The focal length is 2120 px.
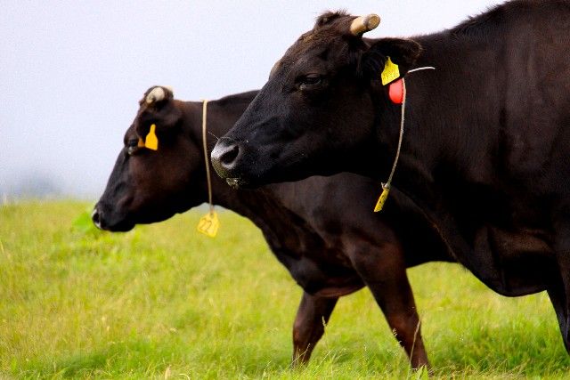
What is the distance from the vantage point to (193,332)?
18906mm

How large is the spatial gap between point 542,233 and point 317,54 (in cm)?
175

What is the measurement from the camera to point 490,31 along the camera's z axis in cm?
1322

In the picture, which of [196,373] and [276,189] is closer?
[196,373]

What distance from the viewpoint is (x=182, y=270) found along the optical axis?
77.2 ft

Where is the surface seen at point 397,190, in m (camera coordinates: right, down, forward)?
(0.84, 0.01, 15.68)

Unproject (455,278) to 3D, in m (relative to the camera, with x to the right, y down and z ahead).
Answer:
(1.95, 1.02, 24.12)

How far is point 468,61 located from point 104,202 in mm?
5968

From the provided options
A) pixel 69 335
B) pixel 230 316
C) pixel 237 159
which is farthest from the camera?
pixel 230 316

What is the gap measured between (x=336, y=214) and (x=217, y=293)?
6246mm

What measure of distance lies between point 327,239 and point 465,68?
341cm

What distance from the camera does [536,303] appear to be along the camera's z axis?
64.5 feet

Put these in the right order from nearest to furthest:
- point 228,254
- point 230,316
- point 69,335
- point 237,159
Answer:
point 237,159 → point 69,335 → point 230,316 → point 228,254

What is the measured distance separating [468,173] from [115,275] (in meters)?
9.83

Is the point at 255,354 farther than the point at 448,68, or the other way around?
the point at 255,354

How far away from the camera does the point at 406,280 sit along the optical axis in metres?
15.6

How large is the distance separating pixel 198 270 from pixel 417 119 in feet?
36.2

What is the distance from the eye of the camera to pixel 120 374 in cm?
1450

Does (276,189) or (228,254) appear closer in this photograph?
(276,189)

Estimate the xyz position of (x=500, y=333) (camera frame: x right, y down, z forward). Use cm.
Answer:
(166, 110, 1630)

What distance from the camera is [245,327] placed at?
1959 centimetres

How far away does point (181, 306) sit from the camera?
68.6 ft

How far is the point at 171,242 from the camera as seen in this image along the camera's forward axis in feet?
83.8
